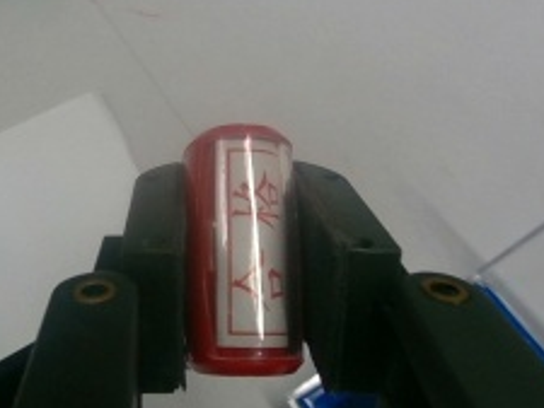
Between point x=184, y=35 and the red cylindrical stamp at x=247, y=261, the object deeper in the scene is point x=184, y=35.
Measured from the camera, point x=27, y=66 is 255 mm away.
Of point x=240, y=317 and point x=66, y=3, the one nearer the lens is point x=240, y=317.
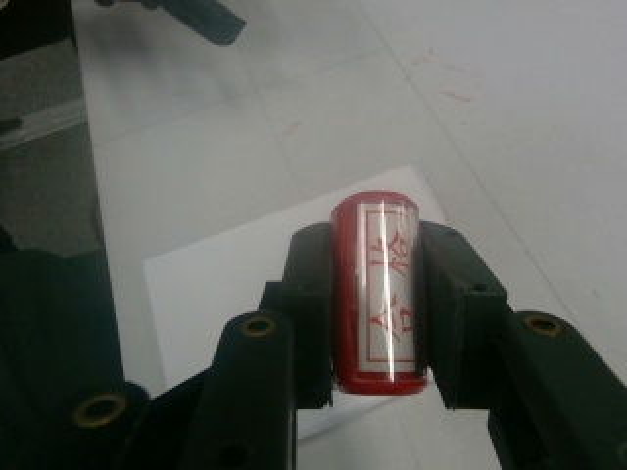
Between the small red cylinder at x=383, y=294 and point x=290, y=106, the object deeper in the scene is point x=290, y=106.
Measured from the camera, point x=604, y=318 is 185 mm away.
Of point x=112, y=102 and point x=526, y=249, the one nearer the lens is point x=526, y=249.
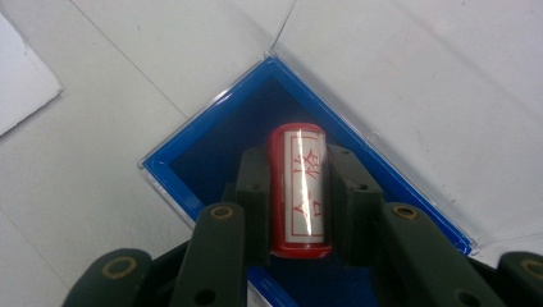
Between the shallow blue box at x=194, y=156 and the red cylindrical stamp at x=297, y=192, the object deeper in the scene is the shallow blue box.
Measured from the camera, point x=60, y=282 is 124 mm away.
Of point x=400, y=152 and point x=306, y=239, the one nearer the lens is point x=306, y=239.
